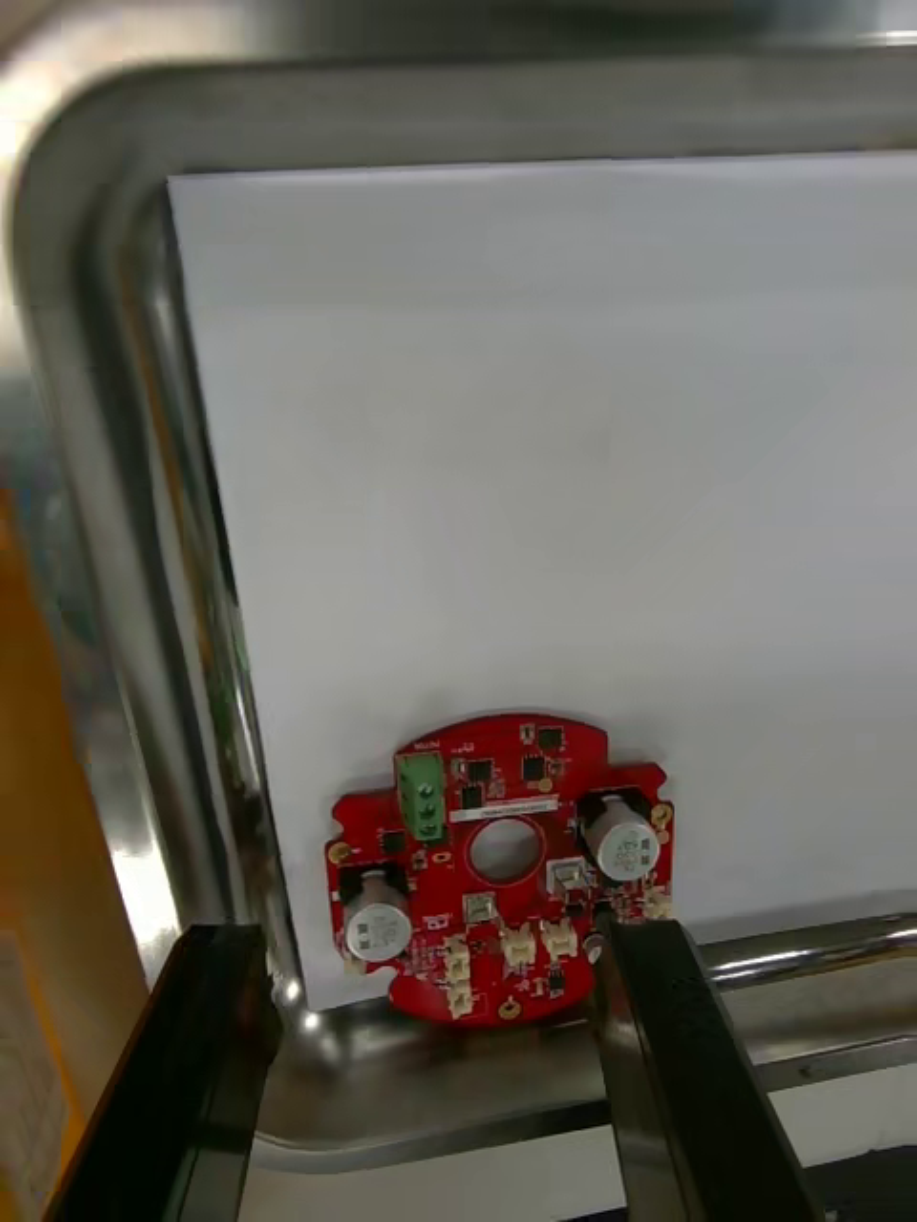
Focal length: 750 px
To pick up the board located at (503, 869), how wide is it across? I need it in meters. 0.092 meters
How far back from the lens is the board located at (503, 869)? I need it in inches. 7.7 inches
